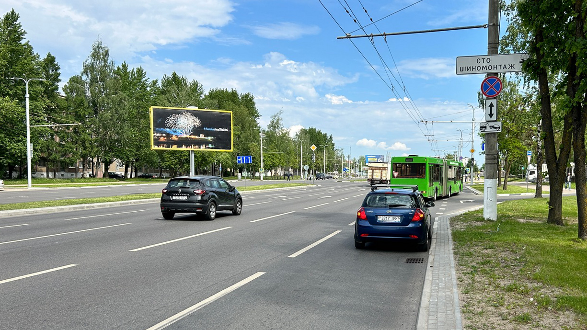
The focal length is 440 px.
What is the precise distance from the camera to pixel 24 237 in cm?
1101

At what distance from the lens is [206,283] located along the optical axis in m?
6.46

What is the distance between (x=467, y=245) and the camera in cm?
961

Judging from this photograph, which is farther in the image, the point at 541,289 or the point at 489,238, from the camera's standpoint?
the point at 489,238

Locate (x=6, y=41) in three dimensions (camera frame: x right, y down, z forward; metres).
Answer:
(-34.54, -14.82, 52.88)

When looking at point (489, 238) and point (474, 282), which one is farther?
point (489, 238)

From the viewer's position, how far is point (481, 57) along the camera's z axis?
506 inches

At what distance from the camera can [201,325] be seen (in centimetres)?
466

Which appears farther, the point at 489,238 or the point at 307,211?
the point at 307,211

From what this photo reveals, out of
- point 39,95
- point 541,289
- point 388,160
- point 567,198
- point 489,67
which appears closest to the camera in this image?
point 541,289

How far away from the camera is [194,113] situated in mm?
34594

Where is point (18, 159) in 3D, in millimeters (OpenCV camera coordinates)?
(-33036, -634, 52875)

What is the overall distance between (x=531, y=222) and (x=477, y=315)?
31.3 ft

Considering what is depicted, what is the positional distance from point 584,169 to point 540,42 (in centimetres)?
316

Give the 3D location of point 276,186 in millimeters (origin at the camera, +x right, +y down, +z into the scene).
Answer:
(-1903, 2378, 48469)

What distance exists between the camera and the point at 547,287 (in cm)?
601

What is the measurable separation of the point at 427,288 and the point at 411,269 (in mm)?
1571

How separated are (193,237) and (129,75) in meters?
73.5

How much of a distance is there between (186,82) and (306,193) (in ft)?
164

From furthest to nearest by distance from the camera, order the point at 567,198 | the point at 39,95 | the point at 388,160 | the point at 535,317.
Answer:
the point at 388,160, the point at 39,95, the point at 567,198, the point at 535,317

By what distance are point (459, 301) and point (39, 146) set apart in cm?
5681

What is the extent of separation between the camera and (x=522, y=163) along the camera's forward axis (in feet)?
236

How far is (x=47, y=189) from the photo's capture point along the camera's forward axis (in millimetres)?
39906
